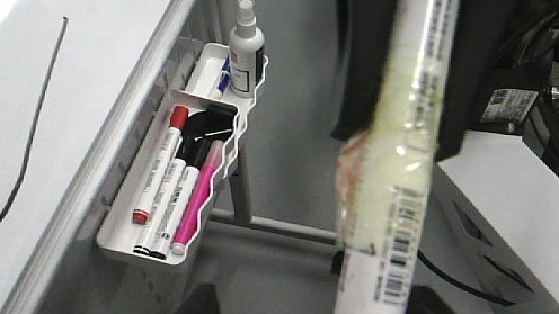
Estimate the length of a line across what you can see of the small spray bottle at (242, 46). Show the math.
Real span ≈ 3.9 cm
Endpoints: (229, 46), (263, 46)
Apparent span = 263 - 229 = 34 px
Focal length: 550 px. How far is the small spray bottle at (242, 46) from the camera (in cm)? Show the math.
Depth = focal length · real span / apparent span = 550 · 3.9 / 34 = 63.1 cm
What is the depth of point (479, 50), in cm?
12.2
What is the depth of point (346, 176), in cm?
12.3
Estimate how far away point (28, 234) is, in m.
0.346
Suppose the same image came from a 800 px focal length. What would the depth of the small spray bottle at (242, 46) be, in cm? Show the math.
Depth = focal length · real span / apparent span = 800 · 3.9 / 34 = 91.8 cm
